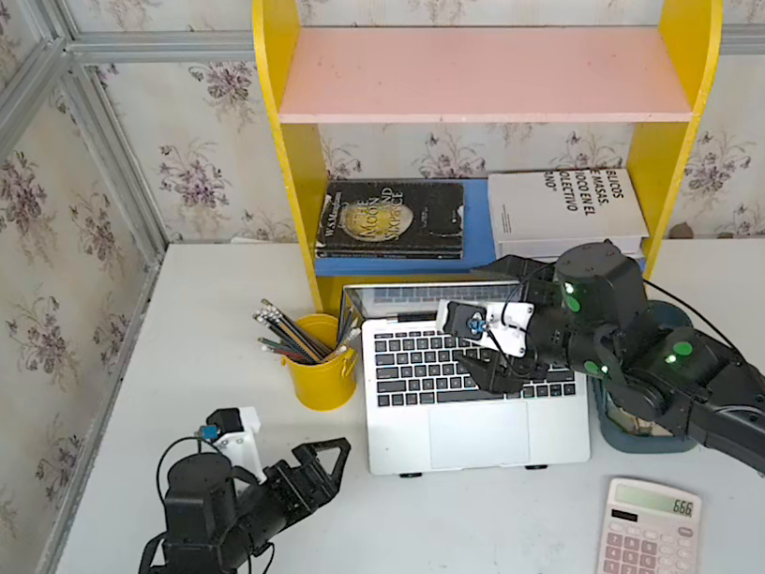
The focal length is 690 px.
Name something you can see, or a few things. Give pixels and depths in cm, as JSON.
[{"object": "pencils bundle in cup", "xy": [284, 338], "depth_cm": 93.8}, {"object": "black book", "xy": [424, 220], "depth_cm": 103.6}, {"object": "pink calculator", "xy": [647, 550], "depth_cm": 85.9}, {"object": "yellow pencil cup", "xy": [329, 384], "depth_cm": 96.4}, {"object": "black laptop stand", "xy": [409, 475], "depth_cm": 93.0}]
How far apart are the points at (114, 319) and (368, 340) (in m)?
0.490
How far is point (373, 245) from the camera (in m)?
1.000
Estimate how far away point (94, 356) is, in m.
1.079
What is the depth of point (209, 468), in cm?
63.5
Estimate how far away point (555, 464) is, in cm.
94.4
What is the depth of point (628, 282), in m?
0.556
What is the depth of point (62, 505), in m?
0.963
